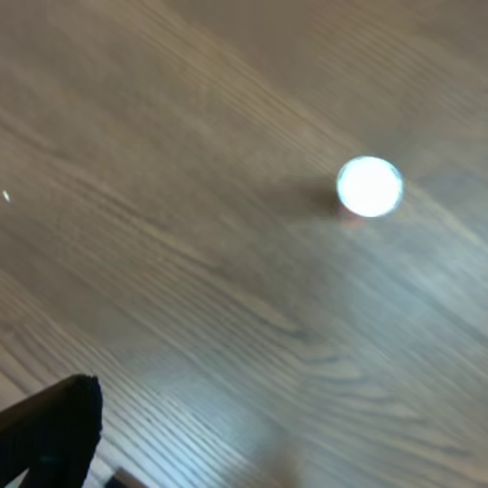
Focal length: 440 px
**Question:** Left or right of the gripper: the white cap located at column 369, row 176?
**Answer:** right

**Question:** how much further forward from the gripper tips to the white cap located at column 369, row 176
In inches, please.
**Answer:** 7.0 inches

